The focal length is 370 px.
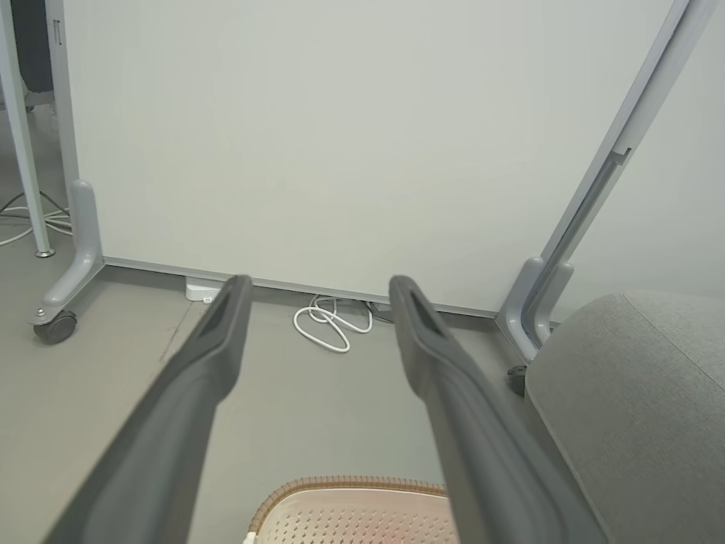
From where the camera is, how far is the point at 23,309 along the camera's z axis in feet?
2.134

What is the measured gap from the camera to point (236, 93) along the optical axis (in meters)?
0.594

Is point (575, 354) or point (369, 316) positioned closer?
point (575, 354)

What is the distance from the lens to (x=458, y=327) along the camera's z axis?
967 millimetres

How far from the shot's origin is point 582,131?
0.695 meters

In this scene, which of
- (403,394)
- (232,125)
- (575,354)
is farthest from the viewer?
(403,394)

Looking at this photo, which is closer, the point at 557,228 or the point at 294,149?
the point at 294,149

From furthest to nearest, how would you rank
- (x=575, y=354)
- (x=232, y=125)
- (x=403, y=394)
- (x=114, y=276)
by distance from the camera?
1. (x=114, y=276)
2. (x=403, y=394)
3. (x=232, y=125)
4. (x=575, y=354)

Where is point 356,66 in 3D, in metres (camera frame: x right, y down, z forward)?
(-0.009, -0.340, 0.595)

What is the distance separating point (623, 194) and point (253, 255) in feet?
2.531

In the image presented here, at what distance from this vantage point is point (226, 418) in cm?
58.5

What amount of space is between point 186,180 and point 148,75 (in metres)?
0.184

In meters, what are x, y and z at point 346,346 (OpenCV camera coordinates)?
(-0.035, 0.161, 0.799)

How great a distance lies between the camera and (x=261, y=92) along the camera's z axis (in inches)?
23.58

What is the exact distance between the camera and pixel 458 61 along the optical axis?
60.8cm

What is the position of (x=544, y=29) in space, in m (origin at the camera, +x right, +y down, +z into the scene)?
(0.297, -0.394, 0.596)

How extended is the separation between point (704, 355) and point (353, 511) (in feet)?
1.441

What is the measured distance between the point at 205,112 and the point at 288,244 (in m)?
0.292

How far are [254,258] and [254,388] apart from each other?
0.888ft

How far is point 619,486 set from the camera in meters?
0.452

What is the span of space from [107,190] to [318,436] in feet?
1.961

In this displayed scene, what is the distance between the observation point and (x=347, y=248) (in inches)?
30.71

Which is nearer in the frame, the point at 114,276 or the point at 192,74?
the point at 192,74
